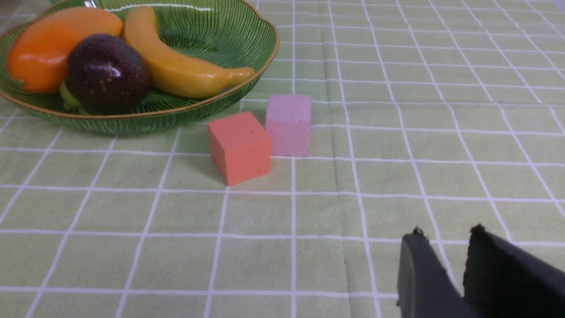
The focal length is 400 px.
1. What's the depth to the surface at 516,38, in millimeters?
The camera is 488 millimeters from the surface at 516,38.
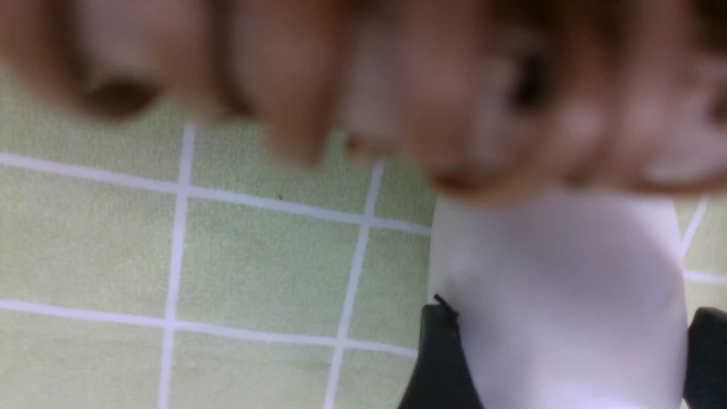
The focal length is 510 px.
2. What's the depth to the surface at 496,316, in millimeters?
The camera is 109 millimeters from the surface at 496,316.
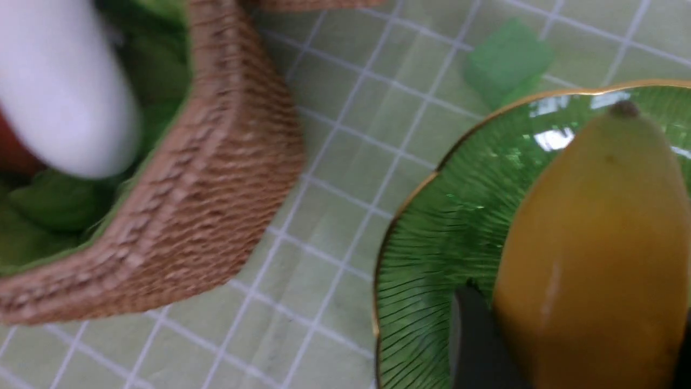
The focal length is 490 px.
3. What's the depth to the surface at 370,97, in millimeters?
The camera is 343 millimeters from the surface at 370,97.
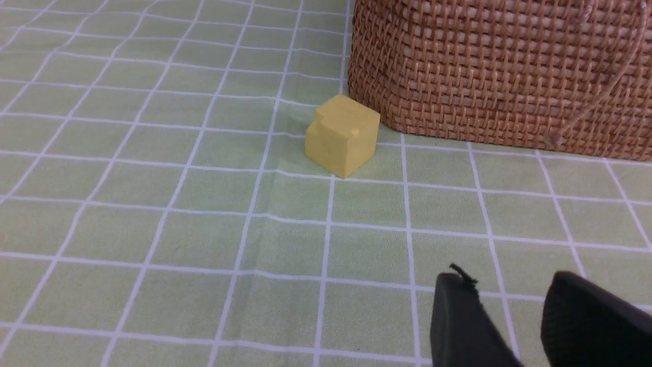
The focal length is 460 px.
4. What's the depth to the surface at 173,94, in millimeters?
The camera is 358 millimeters from the surface at 173,94.
